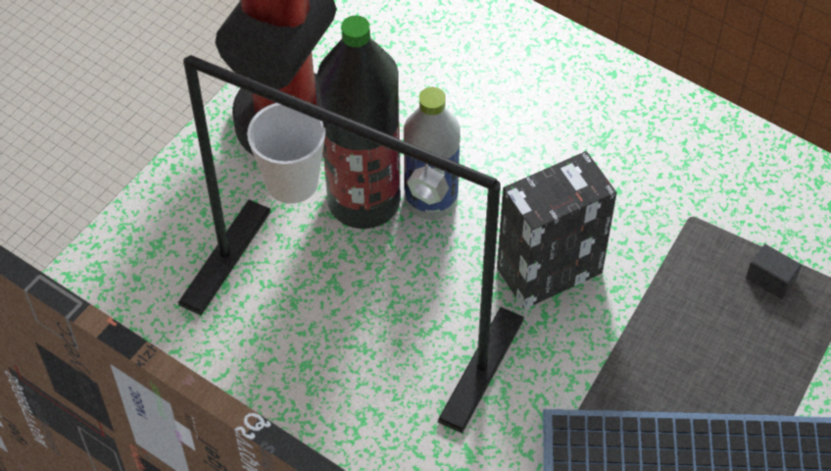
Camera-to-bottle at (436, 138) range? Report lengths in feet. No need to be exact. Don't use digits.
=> six feet
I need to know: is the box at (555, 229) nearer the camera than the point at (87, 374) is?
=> no
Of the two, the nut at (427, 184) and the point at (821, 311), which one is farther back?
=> the point at (821, 311)
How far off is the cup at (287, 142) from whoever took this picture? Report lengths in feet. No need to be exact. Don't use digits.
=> five feet
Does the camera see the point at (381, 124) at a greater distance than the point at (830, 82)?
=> no
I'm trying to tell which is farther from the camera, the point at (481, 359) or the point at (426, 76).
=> the point at (426, 76)
